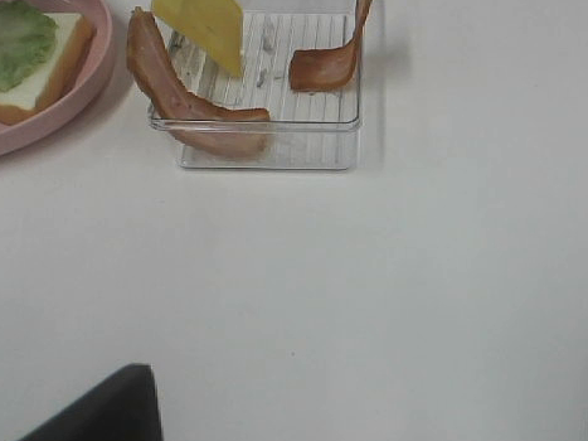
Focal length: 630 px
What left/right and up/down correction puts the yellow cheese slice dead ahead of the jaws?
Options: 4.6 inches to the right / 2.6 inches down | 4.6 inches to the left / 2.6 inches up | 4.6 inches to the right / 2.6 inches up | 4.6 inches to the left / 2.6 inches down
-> 4.6 inches to the left / 2.6 inches up
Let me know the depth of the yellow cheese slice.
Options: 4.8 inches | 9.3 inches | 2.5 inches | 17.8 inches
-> 17.8 inches
